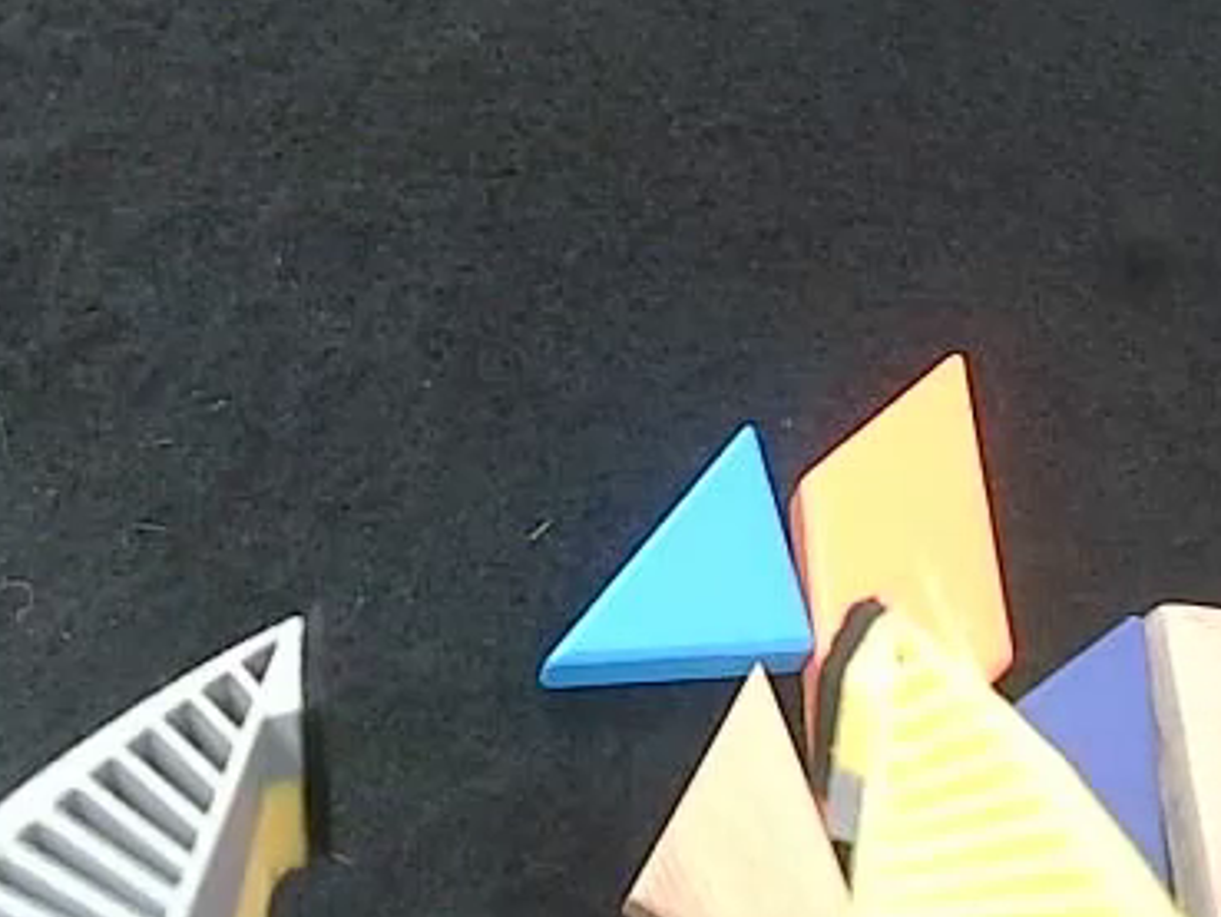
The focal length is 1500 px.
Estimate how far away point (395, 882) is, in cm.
17.7
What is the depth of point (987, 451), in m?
0.216
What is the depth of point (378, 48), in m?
0.247
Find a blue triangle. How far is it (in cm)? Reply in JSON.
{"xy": [706, 600], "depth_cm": 18.9}
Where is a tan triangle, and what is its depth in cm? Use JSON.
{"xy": [742, 888], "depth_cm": 17.2}
